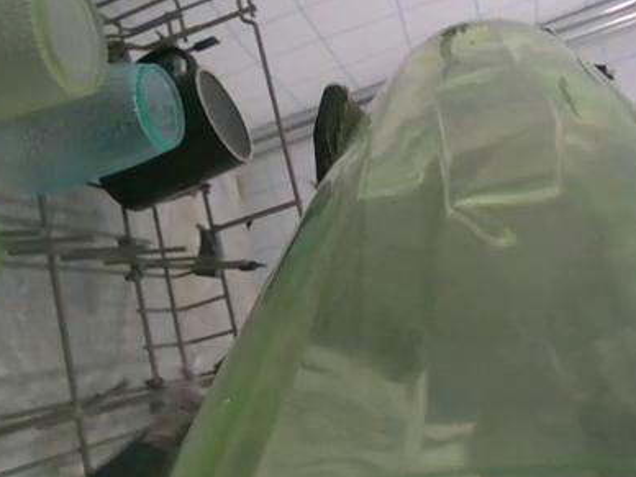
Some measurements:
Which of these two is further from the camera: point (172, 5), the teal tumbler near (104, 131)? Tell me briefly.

Point (172, 5).

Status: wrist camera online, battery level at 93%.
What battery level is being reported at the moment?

93%

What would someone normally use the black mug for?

It is normally used for drinking beverages such as coffee or tea.

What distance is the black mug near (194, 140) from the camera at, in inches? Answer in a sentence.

I'd estimate 18.2 inches.

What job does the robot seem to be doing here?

It seems to be loading or unloading drinkware on a wire rack.

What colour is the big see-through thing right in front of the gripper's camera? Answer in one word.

Green

